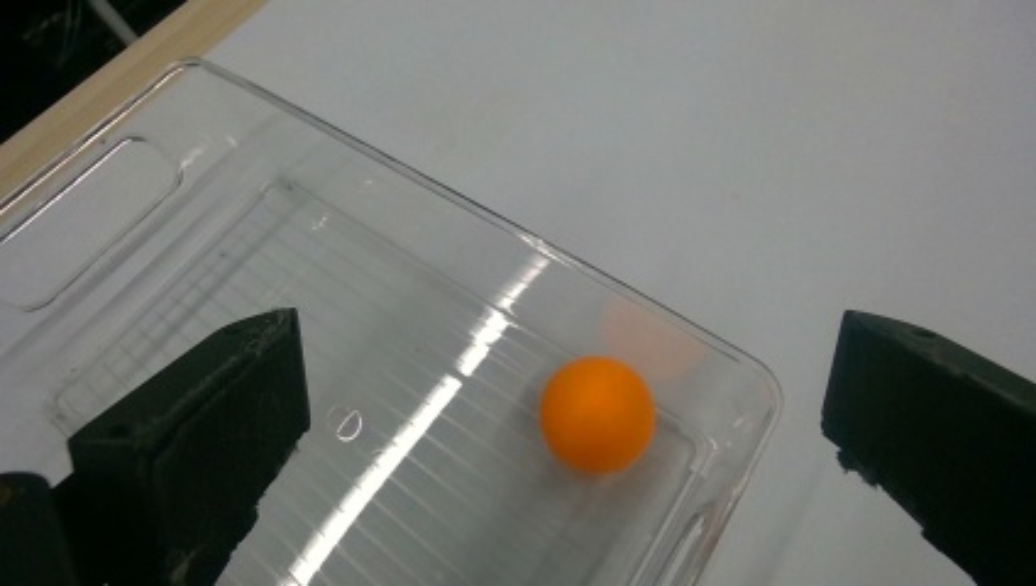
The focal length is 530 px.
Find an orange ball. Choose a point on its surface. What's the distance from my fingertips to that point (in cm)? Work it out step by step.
Where the fingertips would meet: pixel (563, 328), depth ≈ 11.4 cm
Orange ball: pixel (594, 401), depth ≈ 17.6 cm
Forward = object depth − fingertip depth = 17.6 − 11.4 = 6.2 cm
Right of the fingertips ≈ 1.6 cm
Down from the fingertips ≈ 2.9 cm
Straight-line distance = √(forward² + right² + down²) = √(6.2² + 1.6² + 2.9²) = 7.0 cm
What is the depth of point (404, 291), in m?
0.25
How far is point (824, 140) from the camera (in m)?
0.26
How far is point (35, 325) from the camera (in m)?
0.27
